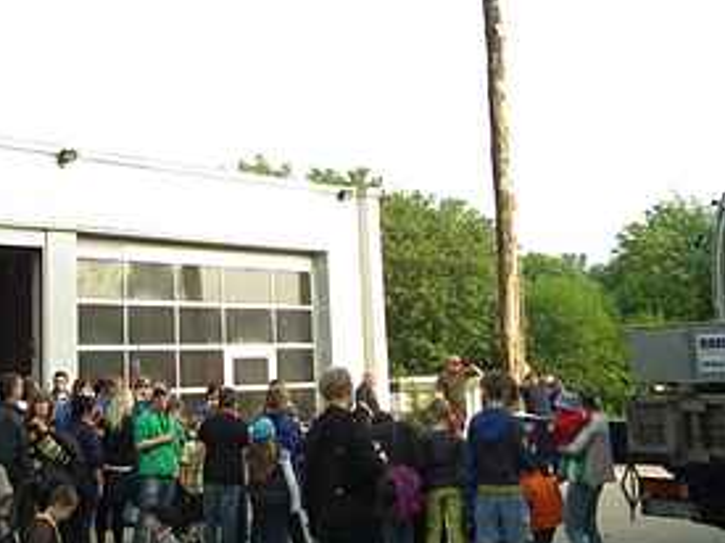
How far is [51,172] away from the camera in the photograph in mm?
17638

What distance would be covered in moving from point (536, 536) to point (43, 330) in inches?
335

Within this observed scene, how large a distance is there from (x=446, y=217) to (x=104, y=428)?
5865 centimetres

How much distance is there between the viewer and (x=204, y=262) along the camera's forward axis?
67.6 ft

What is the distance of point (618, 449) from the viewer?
38.1 ft

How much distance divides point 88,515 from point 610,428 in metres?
5.17

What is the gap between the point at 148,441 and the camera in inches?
446

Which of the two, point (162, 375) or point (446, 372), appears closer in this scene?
point (446, 372)

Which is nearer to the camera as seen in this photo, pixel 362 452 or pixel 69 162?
pixel 362 452

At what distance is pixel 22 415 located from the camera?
10.2 m

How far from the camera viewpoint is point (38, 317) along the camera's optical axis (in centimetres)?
1770

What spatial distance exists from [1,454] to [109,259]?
1104 centimetres

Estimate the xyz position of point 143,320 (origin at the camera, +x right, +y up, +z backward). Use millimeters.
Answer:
(-3424, -747, -19276)

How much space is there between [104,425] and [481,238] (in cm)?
5890

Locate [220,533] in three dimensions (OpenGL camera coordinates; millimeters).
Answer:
(-1390, -2519, -12204)

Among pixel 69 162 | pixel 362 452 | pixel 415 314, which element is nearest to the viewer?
pixel 362 452

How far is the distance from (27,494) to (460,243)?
61.3 m

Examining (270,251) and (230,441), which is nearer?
(230,441)

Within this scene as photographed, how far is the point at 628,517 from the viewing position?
16.0 meters

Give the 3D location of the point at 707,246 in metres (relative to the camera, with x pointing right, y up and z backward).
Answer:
(3.27, 0.25, -11.89)

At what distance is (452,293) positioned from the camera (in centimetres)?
6913

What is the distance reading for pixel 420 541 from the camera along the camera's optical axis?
11348 mm

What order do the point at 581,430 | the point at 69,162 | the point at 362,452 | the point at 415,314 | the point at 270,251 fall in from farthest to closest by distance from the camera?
the point at 415,314, the point at 270,251, the point at 69,162, the point at 581,430, the point at 362,452
